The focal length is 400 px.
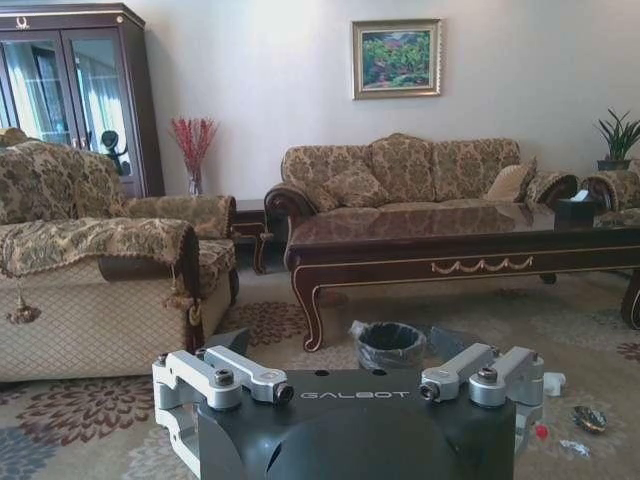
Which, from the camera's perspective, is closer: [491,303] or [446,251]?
[446,251]

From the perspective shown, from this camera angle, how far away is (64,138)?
3196mm

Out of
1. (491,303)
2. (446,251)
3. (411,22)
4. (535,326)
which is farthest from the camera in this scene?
(411,22)

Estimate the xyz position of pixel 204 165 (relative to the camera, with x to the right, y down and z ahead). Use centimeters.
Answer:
(-108.5, -73.9, 363.5)

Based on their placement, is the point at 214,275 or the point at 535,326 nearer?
the point at 214,275

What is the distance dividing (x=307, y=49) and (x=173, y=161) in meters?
1.571

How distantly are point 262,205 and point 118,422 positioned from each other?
6.610ft

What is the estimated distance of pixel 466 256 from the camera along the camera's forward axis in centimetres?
172.1

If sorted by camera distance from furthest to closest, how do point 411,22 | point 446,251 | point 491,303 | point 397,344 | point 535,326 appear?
1. point 411,22
2. point 491,303
3. point 535,326
4. point 446,251
5. point 397,344

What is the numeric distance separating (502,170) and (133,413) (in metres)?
3.197

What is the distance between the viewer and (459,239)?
1674mm

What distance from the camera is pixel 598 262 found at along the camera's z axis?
174.7 centimetres

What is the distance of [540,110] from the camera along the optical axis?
3.604m

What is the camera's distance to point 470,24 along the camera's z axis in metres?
3.437

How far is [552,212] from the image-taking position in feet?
7.073

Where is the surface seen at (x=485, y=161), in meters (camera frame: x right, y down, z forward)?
(1.399, -0.719, 3.359)

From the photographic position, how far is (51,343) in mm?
1504

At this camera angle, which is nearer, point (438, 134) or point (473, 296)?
point (473, 296)

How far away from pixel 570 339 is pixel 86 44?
3766mm

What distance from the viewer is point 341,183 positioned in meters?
3.210

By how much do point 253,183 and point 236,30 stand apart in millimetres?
1322

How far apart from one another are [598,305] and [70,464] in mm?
2473

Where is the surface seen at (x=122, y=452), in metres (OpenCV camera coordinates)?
(-0.619, 0.643, 1.212)
